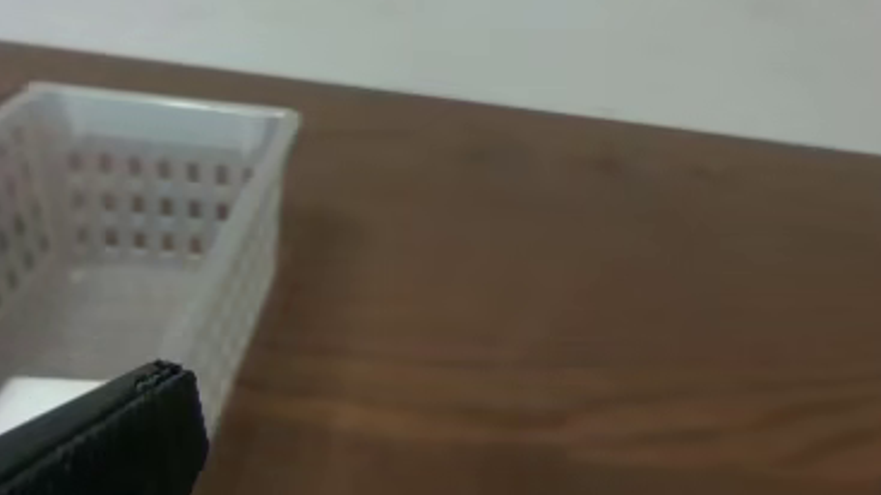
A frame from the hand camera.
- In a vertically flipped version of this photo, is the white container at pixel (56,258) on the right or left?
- Left.
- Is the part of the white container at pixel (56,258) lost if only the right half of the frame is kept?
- Yes.
